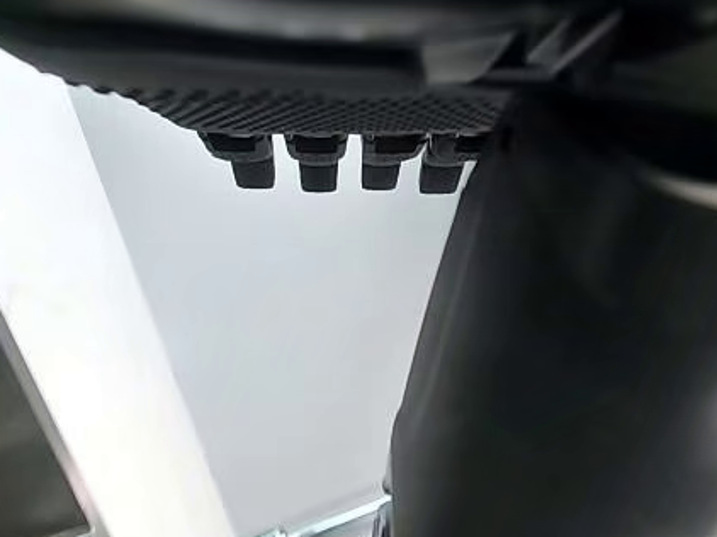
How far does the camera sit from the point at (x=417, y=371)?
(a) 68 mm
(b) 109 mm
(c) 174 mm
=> (a)
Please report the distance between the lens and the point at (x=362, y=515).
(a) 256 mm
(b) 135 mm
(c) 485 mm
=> (c)
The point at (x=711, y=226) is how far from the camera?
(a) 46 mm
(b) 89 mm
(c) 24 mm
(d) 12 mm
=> (a)
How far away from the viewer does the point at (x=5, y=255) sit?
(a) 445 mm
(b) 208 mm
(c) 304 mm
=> (a)
